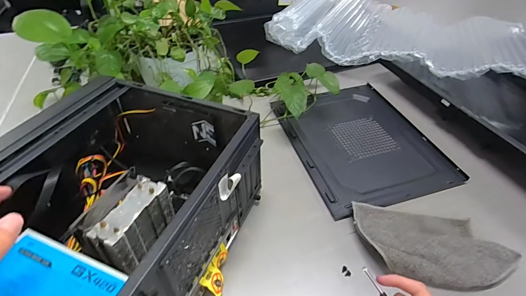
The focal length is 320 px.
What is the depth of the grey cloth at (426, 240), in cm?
46.8
